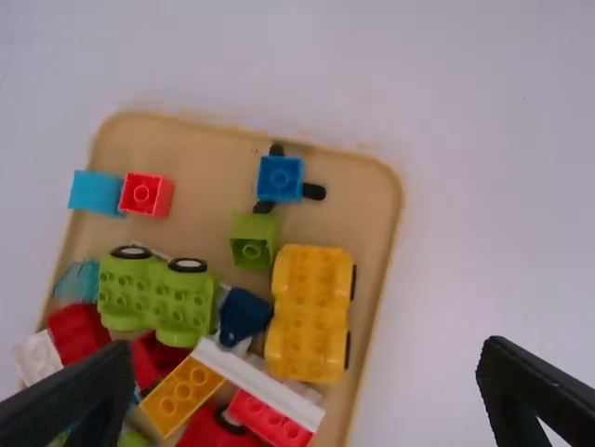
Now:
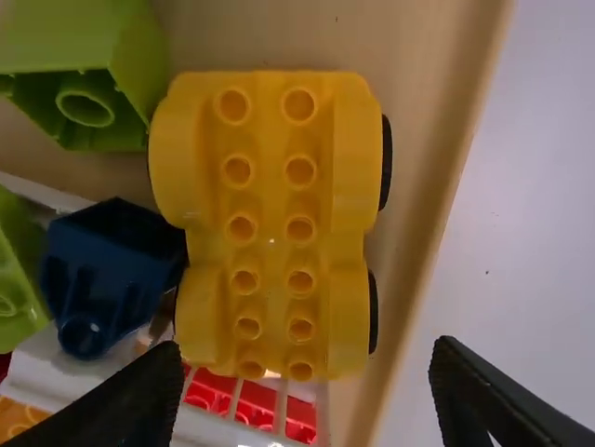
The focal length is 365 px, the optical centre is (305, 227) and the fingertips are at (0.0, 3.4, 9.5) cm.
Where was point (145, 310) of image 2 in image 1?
[253, 331]
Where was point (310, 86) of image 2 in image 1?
[330, 252]
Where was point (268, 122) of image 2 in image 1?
[313, 264]
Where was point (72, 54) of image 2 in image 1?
[257, 234]
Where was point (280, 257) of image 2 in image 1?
[312, 315]
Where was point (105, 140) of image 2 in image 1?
[252, 262]
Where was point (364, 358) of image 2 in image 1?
[340, 370]
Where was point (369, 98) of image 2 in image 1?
[349, 258]
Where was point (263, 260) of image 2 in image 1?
[306, 315]
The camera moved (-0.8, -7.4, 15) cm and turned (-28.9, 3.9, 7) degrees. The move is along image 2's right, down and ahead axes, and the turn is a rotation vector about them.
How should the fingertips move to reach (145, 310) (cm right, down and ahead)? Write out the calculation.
In image 1: (253, 331)
Lens distortion: small
Corrected for the turn = (253, 331) rotated by (28.9, -3.9, -7) degrees = (230, 150)
Parallax in y = 150 - 310 = -160 px
Pixels from centre = 150 - 227 = -77 px
Depth = (focal length * move down - pixels from centre * move ahead) / parallax = (365 * (-7.4) - (-77) * 15) / (-160) = (-2701 - (-1155)) / (-160) = -1546 / (-160) = 9.7 cm
Right of the camera = (x - centre x) * depth / focal length = (145 - 305) * 9.7 / 365 = -4.3 cm
Down from the camera = (y - centre y) * depth / focal length = (310 - 227) * 9.7 / 365 = 2.2 cm
From the fingertips = (right, down, depth) - fingertips = (-4.3, 2.2, 9.7) - (0.0, 3.4, 9.5) = (-4.3, -1.2, 0.2) cm
Between the fingers? maybe
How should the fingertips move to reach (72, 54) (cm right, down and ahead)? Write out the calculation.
In image 1: (257, 234)
Lens distortion: small
Corrected for the turn = (257, 234) rotated by (28.9, -3.9, -7) degrees = (212, 43)
Parallax in x = 212 - 72 = 140 px
Pixels from centre = 212 - 305 = -93 px
Depth = (focal length * move right - pixels from centre * move ahead) / parallax = (365 * (-0.8) - (-93) * 15) / 140 = (-292 - (-1395)) / 140 = 1103 / 140 = 7.9 cm
Right of the camera = (x - centre x) * depth / focal length = (72 - 305) * 7.9 / 365 = -5.0 cm
Down from the camera = (y - centre y) * depth / focal length = (54 - 227) * 7.9 / 365 = -3.7 cm
From the fingertips = (right, down, depth) - fingertips = (-5.0, -3.7, 7.9) - (0.0, 3.4, 9.5) = (-5.0, -7.1, -1.6) cm
Between the fingers? no
